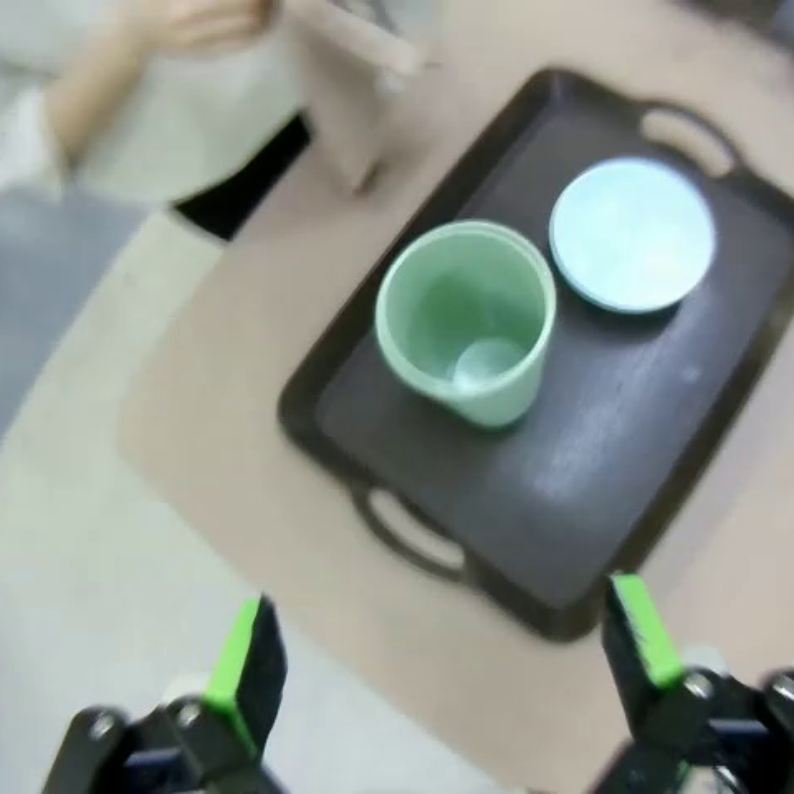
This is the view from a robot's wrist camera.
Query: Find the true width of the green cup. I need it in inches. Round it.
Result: Maybe 4 inches.
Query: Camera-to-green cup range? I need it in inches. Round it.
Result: That's 16 inches.
